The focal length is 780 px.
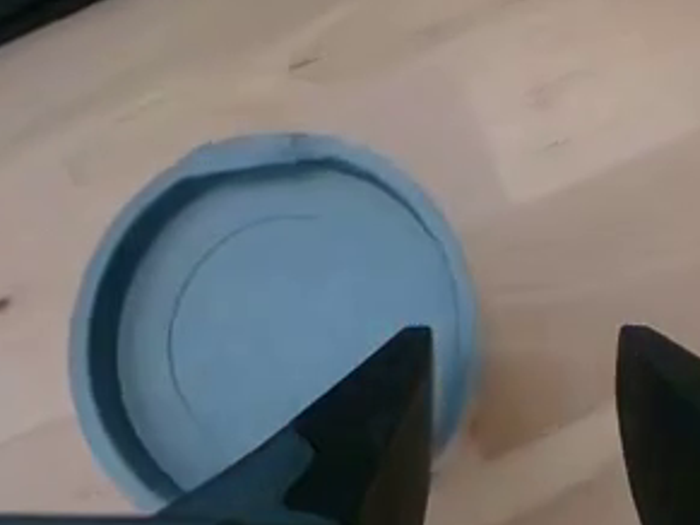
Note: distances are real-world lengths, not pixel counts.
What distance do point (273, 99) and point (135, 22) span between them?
0.046 metres

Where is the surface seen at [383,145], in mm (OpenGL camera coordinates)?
(9, 29, -194)

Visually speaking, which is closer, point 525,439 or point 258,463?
point 258,463

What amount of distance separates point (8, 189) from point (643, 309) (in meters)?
0.162

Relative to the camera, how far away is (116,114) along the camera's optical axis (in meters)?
0.210

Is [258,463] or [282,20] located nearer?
[258,463]

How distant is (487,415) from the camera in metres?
0.175

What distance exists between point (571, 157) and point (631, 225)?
22mm

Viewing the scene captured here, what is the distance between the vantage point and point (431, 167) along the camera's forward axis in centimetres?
19.0

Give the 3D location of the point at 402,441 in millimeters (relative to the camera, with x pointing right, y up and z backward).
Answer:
(5, -18, -78)

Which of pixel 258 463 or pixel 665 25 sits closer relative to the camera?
pixel 258 463

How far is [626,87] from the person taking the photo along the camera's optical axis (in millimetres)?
185

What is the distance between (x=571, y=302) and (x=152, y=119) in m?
0.116

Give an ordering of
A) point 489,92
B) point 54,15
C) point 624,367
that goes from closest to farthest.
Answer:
point 624,367, point 489,92, point 54,15

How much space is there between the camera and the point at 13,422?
0.197 metres

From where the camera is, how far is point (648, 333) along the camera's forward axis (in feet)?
0.331

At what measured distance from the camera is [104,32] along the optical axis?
21.7cm

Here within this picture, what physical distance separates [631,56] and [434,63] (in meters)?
0.050

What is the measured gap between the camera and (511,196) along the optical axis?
0.185 m

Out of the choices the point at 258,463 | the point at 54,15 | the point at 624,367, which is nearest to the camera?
the point at 258,463

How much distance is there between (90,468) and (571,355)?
0.372ft

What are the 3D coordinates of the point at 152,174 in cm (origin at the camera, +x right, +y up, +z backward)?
(-4.9, 2.3, -20.4)

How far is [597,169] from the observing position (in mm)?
182
